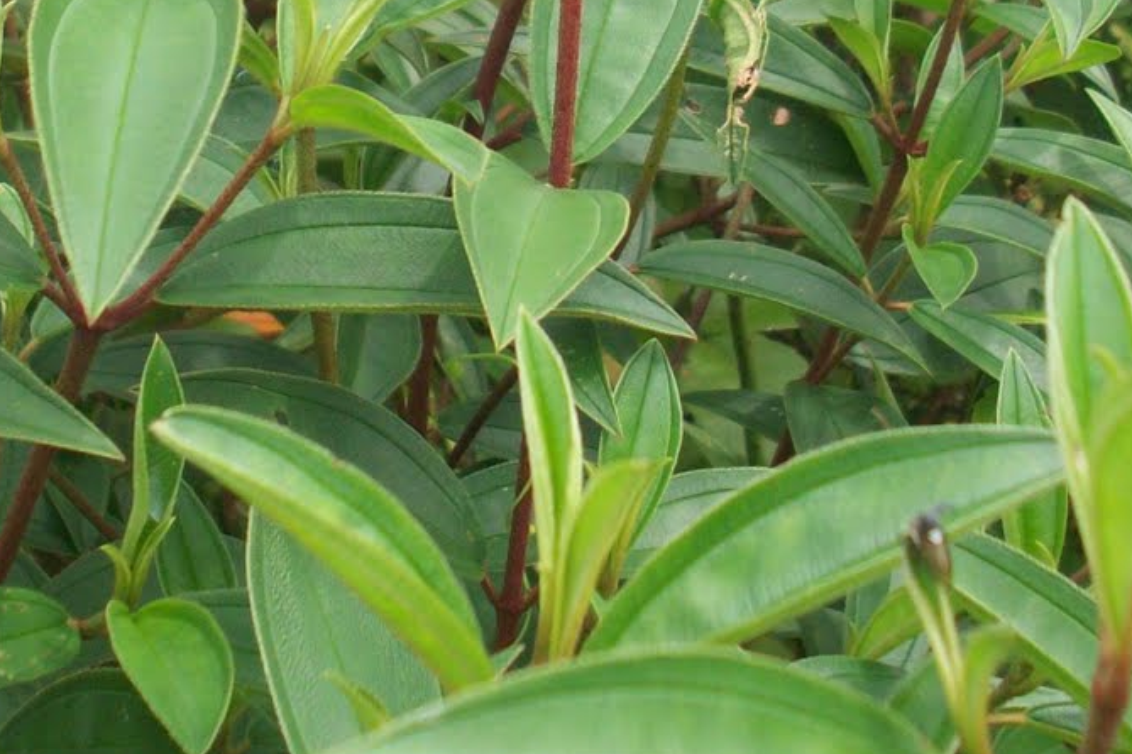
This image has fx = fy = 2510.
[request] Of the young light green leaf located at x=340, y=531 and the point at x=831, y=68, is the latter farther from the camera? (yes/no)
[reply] yes
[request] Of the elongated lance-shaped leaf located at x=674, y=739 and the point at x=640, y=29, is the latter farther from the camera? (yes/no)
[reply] yes
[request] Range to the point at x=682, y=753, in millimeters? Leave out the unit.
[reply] 349
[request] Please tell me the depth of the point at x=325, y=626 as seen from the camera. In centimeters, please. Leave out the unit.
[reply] 46
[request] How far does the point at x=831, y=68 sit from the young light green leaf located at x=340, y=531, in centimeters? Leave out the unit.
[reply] 37
